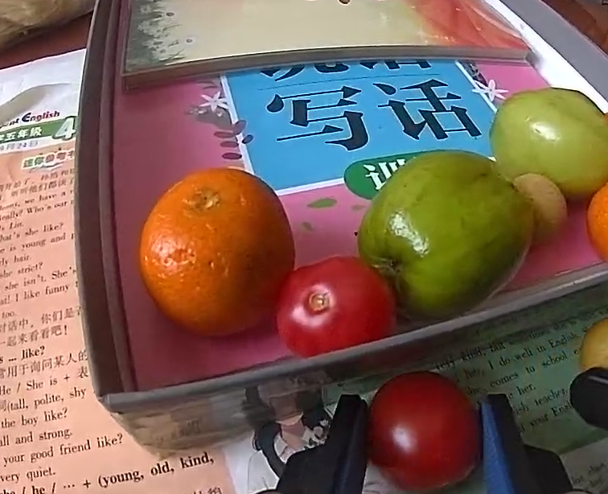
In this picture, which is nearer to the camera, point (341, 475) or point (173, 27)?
point (341, 475)

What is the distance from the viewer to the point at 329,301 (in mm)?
107

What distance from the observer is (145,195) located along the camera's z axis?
0.523ft

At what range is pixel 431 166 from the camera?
4.78 inches

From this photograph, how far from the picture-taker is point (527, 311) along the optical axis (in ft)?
0.36

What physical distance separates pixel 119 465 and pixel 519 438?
0.328ft

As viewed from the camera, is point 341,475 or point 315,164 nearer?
point 341,475

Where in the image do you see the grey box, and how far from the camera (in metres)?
[98,169], 0.146 metres

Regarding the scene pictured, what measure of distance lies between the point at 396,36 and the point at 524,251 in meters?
0.14

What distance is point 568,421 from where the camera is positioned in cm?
12.7

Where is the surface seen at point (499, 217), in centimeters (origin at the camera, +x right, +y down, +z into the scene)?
(4.8, -0.8, 11.6)

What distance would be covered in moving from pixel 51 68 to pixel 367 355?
0.22m

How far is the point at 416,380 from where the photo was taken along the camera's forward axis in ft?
0.37

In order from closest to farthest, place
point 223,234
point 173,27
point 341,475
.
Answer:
point 341,475
point 223,234
point 173,27

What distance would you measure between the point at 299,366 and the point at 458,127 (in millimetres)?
139

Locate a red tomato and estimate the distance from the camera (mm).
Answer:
(423, 430), 103 mm

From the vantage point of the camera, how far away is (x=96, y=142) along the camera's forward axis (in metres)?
0.15

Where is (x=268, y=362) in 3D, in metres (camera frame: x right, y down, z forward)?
(-0.010, 0.029, 0.125)

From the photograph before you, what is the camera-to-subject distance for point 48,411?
0.12 meters
